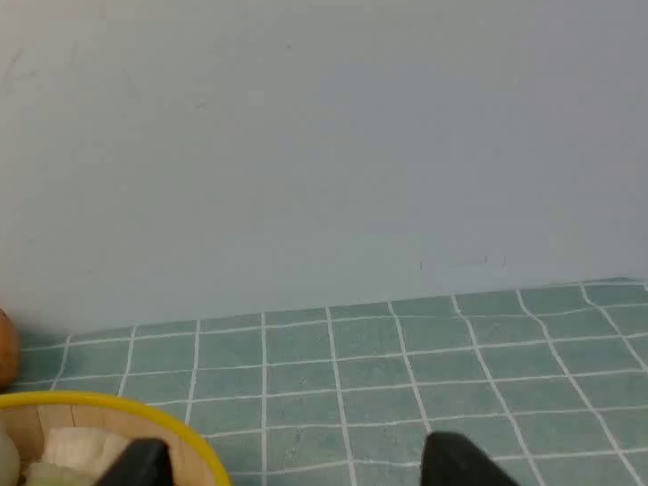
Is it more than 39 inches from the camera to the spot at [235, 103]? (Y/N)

N

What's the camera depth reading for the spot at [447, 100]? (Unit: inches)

22.1 inches

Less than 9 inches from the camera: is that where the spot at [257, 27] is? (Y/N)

N

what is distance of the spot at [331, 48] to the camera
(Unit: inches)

21.2 inches

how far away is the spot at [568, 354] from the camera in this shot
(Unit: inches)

20.9 inches

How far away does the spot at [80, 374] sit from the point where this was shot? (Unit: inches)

21.2 inches

